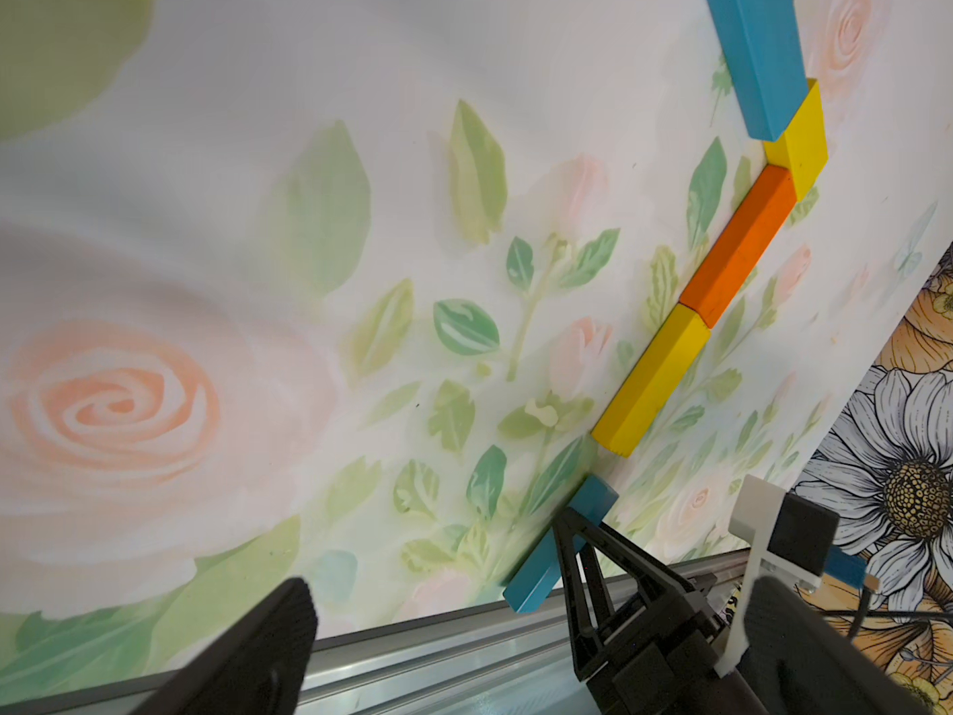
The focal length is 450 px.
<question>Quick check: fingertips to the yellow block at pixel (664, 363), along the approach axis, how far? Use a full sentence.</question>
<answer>For the fingertips to be even with the yellow block at pixel (664, 363), the arm must advance 159mm.</answer>
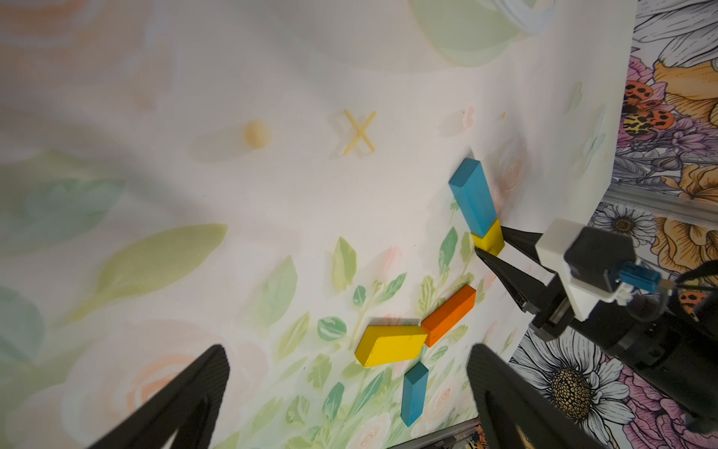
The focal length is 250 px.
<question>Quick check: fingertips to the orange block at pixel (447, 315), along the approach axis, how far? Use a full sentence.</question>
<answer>For the fingertips to be even with the orange block at pixel (447, 315), the arm must advance 146mm.</answer>
